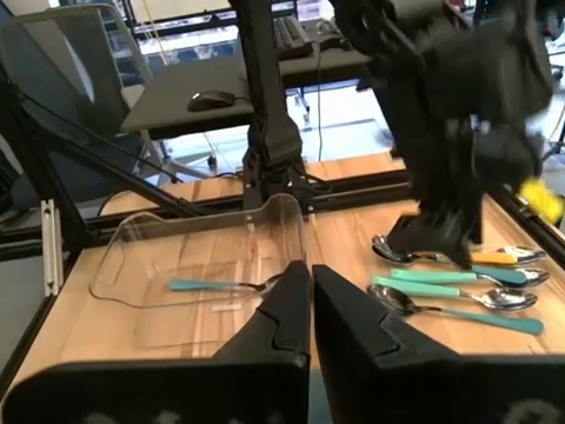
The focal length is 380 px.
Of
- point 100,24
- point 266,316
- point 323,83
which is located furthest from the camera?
point 100,24

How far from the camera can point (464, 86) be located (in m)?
0.265

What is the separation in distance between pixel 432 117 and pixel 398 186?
40.0 cm

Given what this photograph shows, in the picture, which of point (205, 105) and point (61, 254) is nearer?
point (61, 254)

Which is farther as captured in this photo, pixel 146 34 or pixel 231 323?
pixel 146 34

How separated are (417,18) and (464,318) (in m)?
0.346

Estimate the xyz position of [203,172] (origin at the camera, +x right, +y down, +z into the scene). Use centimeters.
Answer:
(-49.9, -24.7, 239.7)

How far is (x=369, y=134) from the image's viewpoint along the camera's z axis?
9.136 ft

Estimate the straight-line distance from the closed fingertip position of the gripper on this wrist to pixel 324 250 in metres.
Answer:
0.492

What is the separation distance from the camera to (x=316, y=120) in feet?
10.137

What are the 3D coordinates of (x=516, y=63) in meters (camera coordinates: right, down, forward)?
(0.155, -0.099, 0.252)

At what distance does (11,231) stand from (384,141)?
7.755 feet

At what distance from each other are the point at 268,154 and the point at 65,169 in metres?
0.353

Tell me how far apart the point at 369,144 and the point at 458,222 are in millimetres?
2435

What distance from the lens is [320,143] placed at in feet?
8.926

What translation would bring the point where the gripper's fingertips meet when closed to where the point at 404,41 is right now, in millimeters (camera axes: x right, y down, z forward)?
(82, -148, 180)

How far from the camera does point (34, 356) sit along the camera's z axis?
1.621 ft

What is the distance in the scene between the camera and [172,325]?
50.9cm

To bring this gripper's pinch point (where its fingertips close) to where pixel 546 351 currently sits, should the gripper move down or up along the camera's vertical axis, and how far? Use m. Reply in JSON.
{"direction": "down", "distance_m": 0.142}

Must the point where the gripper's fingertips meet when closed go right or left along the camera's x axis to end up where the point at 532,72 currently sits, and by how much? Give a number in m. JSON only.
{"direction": "right", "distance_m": 0.160}

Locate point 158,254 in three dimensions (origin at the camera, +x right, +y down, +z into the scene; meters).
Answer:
(-0.207, 0.072, 0.636)

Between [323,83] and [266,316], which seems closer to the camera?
[266,316]

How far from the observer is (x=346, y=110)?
3198 millimetres

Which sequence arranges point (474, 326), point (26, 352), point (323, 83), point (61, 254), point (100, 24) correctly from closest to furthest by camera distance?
point (474, 326) → point (26, 352) → point (61, 254) → point (323, 83) → point (100, 24)

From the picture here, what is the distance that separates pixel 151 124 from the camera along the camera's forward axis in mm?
977

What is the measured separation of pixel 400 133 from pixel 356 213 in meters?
0.337

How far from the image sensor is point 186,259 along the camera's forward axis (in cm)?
61.8
